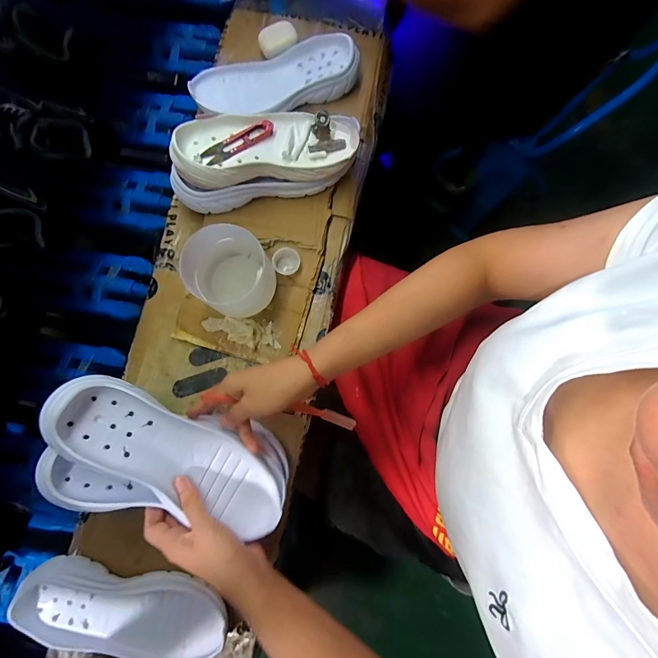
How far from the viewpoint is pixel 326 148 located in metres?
0.460

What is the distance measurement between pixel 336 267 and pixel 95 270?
14.13 inches

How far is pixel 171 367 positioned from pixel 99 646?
1.023 feet

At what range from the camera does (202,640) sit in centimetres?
39.9

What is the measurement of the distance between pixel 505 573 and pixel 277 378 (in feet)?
0.709

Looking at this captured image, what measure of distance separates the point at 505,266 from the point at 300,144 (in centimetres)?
30.5

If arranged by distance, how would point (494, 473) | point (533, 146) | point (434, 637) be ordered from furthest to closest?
point (434, 637) > point (533, 146) > point (494, 473)

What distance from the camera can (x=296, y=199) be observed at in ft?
1.588

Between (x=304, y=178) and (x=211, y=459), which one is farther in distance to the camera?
(x=304, y=178)

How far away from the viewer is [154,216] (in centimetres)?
53.6

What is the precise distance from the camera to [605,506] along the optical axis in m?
0.179

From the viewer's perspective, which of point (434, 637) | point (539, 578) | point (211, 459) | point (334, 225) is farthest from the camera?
point (434, 637)

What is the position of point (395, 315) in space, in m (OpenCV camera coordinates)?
(0.065, -0.013, 0.341)

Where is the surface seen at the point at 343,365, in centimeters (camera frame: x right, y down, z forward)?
(1.4, 3.6, 34.2)

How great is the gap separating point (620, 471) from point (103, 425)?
1.269 feet

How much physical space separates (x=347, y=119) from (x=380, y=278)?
0.710ft

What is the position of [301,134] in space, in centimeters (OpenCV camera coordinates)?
(-3.6, -25.4, 46.0)

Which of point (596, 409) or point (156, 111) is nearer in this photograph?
point (596, 409)

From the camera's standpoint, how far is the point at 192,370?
45.8cm

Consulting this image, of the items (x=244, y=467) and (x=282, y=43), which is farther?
(x=282, y=43)

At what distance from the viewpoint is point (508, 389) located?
0.851ft

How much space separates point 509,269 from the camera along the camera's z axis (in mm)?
310

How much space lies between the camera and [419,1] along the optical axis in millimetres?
472
